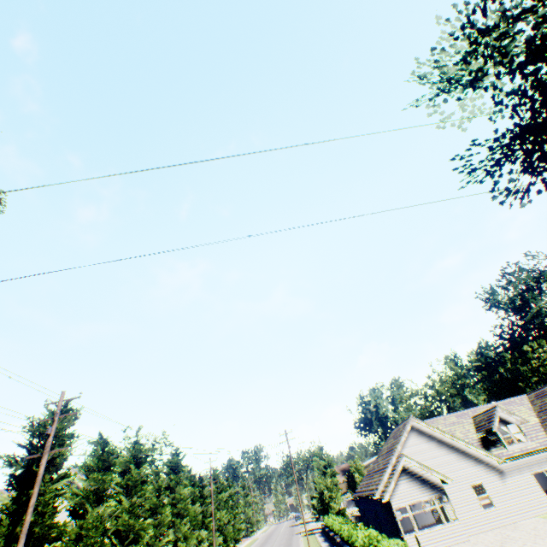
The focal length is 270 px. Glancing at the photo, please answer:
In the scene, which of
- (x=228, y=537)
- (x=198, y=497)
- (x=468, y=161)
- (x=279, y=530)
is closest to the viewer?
(x=468, y=161)

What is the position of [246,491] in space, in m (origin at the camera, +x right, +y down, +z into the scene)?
(-7.56, 61.33, 76.81)

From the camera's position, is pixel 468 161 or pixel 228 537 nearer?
pixel 468 161

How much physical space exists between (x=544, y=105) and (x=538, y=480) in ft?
134

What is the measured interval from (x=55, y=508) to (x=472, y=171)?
24063 mm

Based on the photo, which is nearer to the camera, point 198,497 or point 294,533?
point 198,497

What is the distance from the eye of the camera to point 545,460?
21.6 metres

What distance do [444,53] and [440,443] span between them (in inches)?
1065

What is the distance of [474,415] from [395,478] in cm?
1264

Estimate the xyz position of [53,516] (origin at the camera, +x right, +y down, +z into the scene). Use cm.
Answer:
(-1162, 1284, 1445)

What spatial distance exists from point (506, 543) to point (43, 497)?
25.7 meters

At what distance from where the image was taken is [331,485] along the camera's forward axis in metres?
43.8

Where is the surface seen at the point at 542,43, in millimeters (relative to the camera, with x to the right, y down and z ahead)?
(5448, -4668, 5543)

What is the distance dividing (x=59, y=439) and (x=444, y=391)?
79090mm

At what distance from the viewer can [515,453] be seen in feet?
71.9

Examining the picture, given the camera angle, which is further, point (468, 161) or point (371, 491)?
point (371, 491)

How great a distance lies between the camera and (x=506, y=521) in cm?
1955

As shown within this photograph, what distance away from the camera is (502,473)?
69.9 ft

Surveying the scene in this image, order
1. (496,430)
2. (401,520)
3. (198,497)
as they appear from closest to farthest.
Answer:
(496,430), (401,520), (198,497)

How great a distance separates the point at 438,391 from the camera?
70.4 meters

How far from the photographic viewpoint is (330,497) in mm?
43062

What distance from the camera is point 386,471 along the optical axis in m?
21.4

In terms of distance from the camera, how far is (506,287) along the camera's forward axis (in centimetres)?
6109
